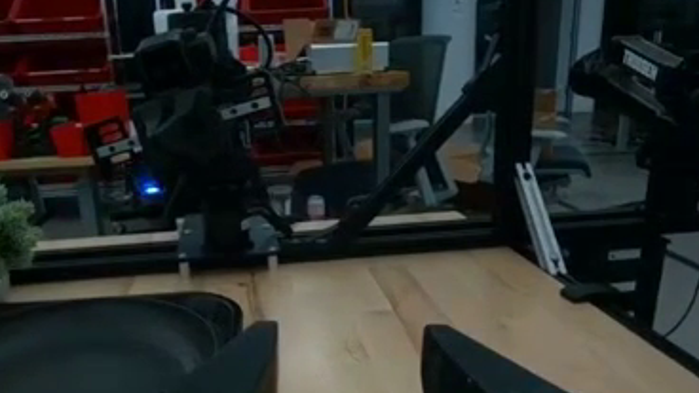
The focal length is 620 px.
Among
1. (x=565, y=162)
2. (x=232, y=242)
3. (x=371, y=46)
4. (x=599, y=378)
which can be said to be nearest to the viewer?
(x=599, y=378)

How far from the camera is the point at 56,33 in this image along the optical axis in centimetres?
380.6

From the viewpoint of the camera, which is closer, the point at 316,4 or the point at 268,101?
the point at 268,101

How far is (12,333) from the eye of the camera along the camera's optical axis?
0.51 meters

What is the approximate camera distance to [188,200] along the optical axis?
71.5 cm

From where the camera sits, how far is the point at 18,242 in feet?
2.06

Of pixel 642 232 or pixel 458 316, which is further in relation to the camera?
pixel 642 232

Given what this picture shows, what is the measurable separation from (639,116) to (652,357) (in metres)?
0.49

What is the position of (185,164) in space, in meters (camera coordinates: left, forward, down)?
(0.150, 0.556, -0.029)

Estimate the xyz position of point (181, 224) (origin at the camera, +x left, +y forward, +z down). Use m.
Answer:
(0.223, 0.800, 0.038)

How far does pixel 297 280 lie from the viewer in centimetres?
70.5

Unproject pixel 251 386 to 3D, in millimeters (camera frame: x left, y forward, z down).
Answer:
(13, 76, 24)

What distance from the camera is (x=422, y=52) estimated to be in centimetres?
280.3

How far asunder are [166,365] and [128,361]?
0.04 m

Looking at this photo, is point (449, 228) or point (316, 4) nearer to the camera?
point (449, 228)

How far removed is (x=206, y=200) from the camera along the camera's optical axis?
0.73 metres

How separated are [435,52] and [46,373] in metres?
2.58

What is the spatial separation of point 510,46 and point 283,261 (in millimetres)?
372

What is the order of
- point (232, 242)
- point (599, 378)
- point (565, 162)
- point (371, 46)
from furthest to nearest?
point (565, 162), point (371, 46), point (232, 242), point (599, 378)

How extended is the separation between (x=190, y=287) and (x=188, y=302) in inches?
3.99

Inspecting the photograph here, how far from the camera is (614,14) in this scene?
5106 millimetres

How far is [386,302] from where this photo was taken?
64.1cm

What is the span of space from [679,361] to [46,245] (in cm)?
72.9
